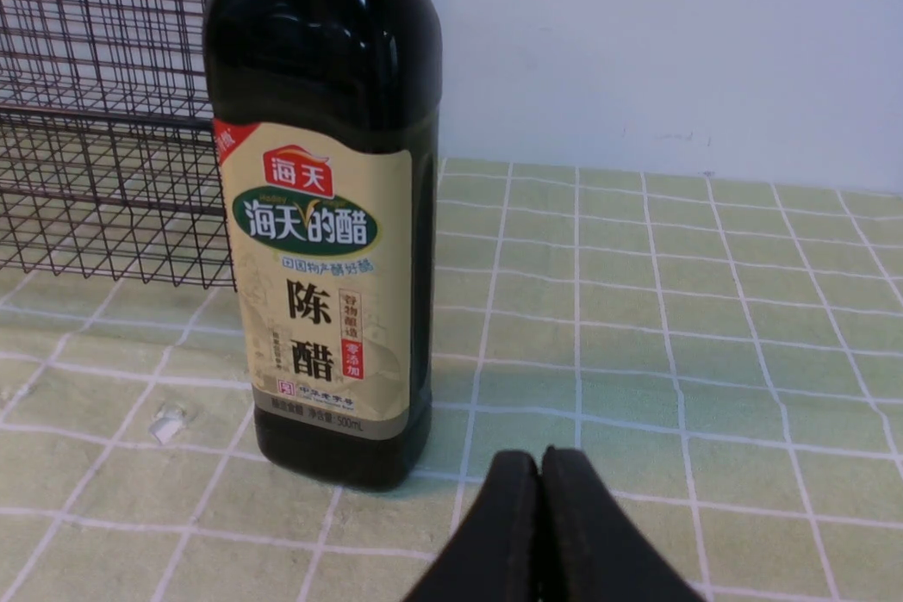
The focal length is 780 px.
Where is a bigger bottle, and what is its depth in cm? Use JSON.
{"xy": [320, 47], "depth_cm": 20.4}
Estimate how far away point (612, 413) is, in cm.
37.7
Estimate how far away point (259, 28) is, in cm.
20.5
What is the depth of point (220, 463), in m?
0.328
